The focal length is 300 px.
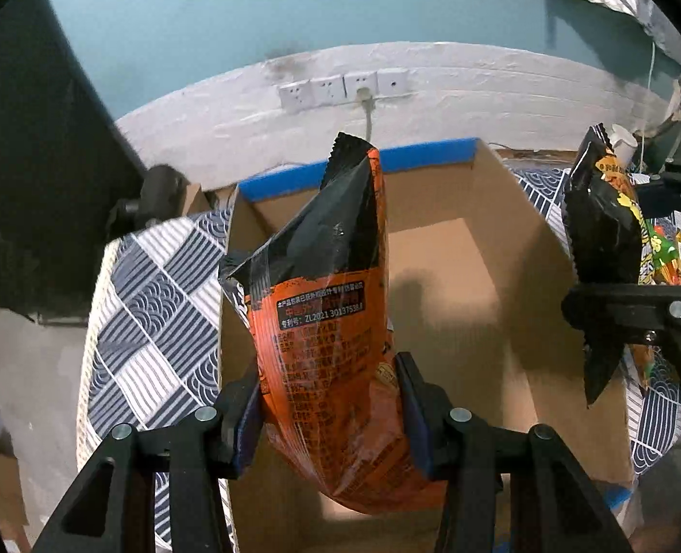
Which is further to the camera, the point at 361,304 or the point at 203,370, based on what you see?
the point at 203,370

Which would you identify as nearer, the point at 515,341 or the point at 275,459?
the point at 275,459

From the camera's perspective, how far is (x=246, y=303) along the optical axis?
9.5cm

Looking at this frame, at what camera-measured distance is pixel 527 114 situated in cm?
70.3

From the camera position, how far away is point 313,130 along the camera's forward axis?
0.769 metres

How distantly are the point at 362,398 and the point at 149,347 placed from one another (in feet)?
1.018

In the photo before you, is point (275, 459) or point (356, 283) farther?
point (275, 459)

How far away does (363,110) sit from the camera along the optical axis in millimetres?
722

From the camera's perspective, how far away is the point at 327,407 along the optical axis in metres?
0.082

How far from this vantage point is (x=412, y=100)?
69.8 cm

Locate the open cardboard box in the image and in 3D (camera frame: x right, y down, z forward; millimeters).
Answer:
(430, 156), at (80, -106, 239)

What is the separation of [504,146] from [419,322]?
0.888 m

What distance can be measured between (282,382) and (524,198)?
0.206 meters

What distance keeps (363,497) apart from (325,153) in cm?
88.8

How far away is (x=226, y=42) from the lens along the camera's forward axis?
0.504 metres

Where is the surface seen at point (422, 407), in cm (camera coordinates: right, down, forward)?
(2.5, 4.0, 8.1)

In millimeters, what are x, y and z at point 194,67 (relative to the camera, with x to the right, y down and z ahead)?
(-363, -531, 541)

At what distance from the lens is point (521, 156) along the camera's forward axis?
849 millimetres
